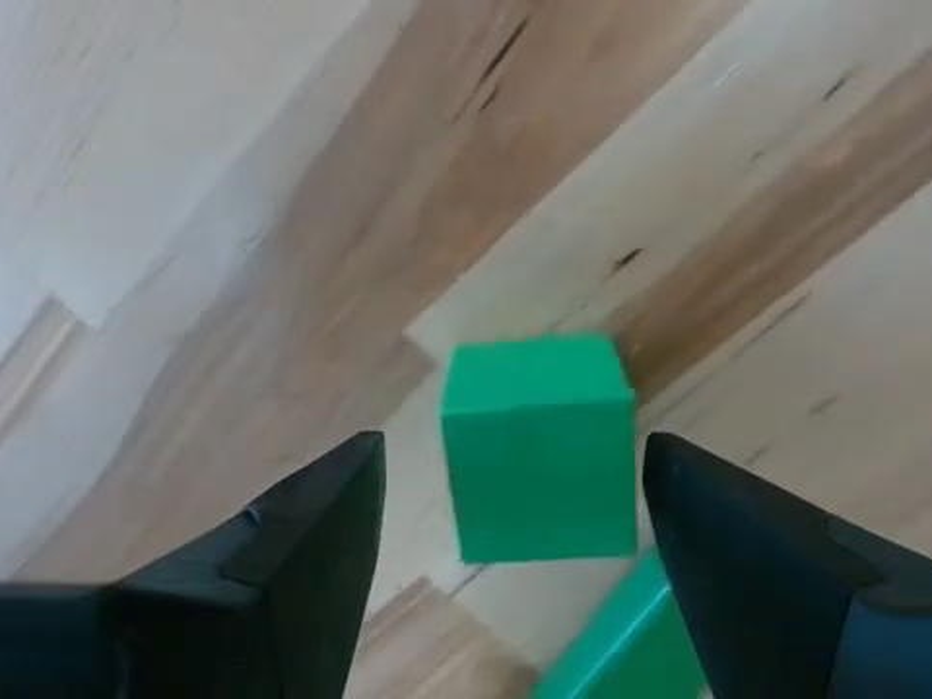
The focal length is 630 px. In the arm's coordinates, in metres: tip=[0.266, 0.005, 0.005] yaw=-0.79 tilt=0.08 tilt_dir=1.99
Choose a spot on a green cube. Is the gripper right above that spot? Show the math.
Green cube: at (536, 451)
Going straight down, the gripper lands at: (526, 464)
Error right in the image ≈ 0.001 m
Error up in the image ≈ 0.006 m
Image right, in the arm's axes = (cos(yaw), sin(yaw)) = (cos(-0.79), sin(-0.79)) = (0.704, -0.710)
Image up, in the arm's axes = (-sin(yaw), cos(yaw)) = (0.710, 0.704)
Move = error right * image right + error up * image up = 0.001 * (0.704, -0.710) + 0.006 * (0.710, 0.704) = (0.005, 0.004) m
New position = tip + move = (0.266, 0.005) + (0.005, 0.004) = (0.271, 0.009) m
Length of the move = sqrt(0.005^2 + 0.004^2) = 0.006 m
Lined up (within 0.02 m)? 0.006 < 0.02, so yes
